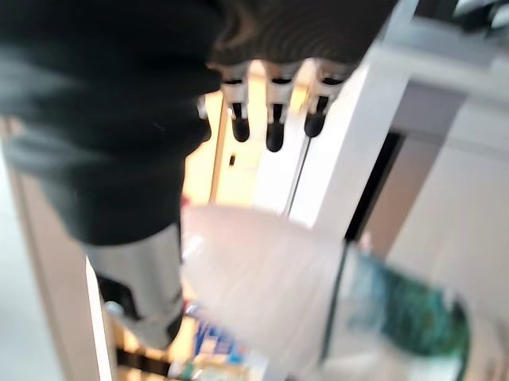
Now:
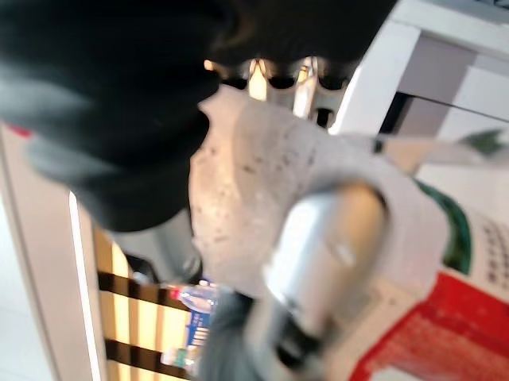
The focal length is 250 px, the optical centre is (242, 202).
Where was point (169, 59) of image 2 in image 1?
on the gripper
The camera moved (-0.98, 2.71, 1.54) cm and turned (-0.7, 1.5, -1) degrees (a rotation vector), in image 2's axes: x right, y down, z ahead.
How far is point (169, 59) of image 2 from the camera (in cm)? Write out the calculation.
Match in image 1: it moves with the camera, so can't triangulate
Depth by eye ≈ 4.8 cm
